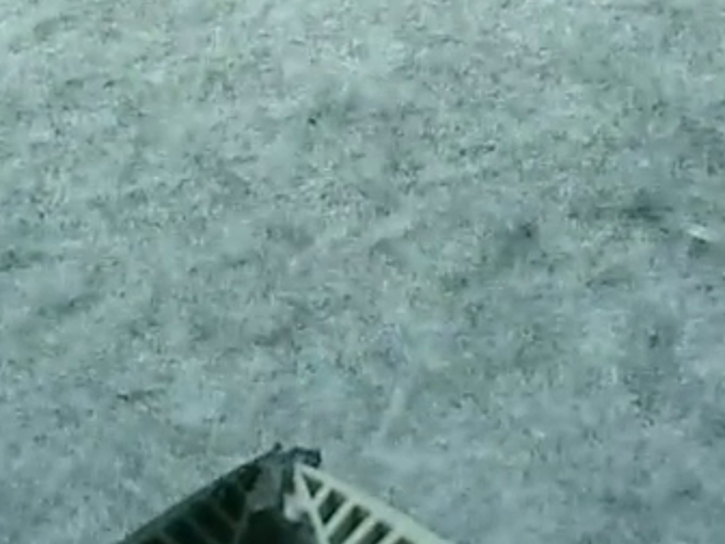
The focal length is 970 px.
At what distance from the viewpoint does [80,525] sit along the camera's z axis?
170mm

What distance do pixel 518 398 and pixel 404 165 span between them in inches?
2.17

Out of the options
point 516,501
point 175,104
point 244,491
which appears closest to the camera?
point 244,491

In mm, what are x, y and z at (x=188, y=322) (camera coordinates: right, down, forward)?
(-34, 10, 188)

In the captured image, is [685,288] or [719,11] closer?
[685,288]

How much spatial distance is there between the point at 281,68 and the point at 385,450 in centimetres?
9.0

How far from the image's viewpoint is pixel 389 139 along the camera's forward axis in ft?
0.671

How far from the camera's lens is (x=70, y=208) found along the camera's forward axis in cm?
20.3

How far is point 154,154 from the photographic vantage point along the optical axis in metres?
0.208

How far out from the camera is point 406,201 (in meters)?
0.197

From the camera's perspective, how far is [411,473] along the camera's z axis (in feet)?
0.559

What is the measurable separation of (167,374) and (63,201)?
0.048 metres

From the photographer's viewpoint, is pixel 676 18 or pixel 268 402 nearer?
pixel 268 402

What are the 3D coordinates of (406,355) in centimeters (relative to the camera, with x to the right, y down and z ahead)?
(0.8, 1.6, 18.1)

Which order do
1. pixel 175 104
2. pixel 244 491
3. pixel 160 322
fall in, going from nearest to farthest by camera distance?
pixel 244 491, pixel 160 322, pixel 175 104

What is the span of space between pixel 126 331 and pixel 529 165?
8.7 cm

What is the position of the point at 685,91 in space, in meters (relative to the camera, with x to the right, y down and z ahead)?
(0.066, -0.037, 0.204)

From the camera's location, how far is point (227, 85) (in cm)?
21.5

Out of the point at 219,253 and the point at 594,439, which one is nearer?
the point at 594,439

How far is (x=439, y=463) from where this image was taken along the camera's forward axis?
171mm

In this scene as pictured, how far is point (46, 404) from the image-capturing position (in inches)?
7.15

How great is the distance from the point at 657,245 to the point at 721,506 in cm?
5.1

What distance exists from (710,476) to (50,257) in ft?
0.433
